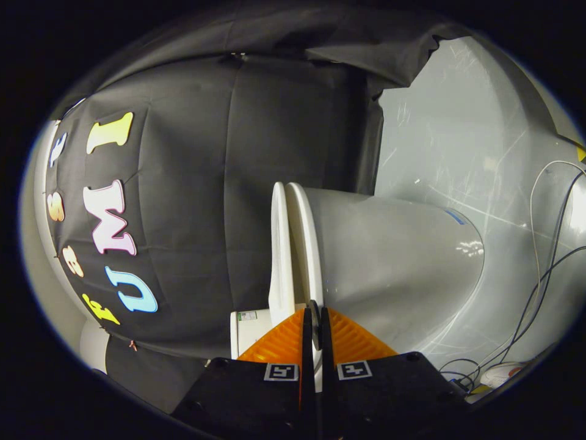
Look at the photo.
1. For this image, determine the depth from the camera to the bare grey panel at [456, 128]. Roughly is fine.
About 34 centimeters
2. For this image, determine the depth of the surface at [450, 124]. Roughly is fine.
About 35 centimeters
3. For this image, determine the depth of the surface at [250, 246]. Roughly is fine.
About 76 centimeters
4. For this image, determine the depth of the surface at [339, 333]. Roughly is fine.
About 9 centimeters
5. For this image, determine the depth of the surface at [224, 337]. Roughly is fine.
About 92 centimeters
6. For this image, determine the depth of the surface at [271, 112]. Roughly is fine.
About 60 centimeters
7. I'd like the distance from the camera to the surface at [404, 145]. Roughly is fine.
About 56 centimeters
